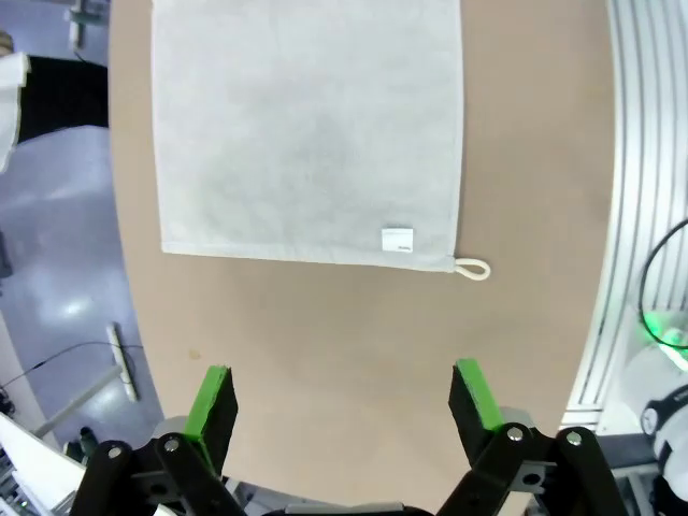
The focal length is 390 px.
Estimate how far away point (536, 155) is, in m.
0.33
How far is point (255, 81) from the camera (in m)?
0.37
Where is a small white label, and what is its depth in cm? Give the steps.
Pixel: (398, 239)
Edges: (382, 240), (412, 240)
Apparent span = 412 - 382 = 30 px
Actual span: about 3.0 cm
Depth = focal length * actual span / apparent span = 390 * 3.0 / 30 = 39.0 cm
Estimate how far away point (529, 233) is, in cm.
35.2
